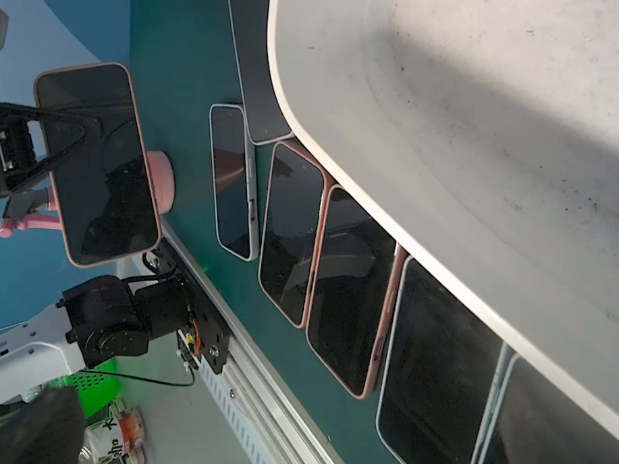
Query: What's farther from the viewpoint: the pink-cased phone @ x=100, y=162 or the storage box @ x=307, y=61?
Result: The pink-cased phone is more distant.
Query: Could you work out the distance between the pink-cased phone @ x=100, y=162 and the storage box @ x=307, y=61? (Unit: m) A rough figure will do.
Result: Looks like 0.18 m.
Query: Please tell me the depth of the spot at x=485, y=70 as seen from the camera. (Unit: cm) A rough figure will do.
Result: The camera is 25 cm from the spot at x=485, y=70.
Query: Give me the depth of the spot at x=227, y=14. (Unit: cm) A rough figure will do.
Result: Somewhere near 43 cm.
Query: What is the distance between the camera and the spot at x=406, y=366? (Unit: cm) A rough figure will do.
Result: It's about 33 cm away.
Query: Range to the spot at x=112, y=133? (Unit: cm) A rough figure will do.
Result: Close to 34 cm.
